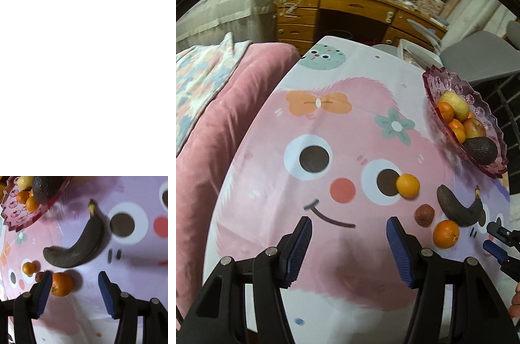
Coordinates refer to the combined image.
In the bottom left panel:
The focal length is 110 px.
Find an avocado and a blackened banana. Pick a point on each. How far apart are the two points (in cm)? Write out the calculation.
Avocado: pixel (46, 186), depth ≈ 15.1 cm
Blackened banana: pixel (79, 250), depth ≈ 16.3 cm
Offset in the image plane ≈ 11.4 cm
Depth offset = 16.3 - 15.1 = 1.2 cm
Distance = sqrt(offset in the image plane^2 + depth offset^2) = sqrt(11.4^2 + 1.2^2) = 11.5 cm
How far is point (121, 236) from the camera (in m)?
0.157
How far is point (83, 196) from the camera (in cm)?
19.3
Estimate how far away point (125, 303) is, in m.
0.066
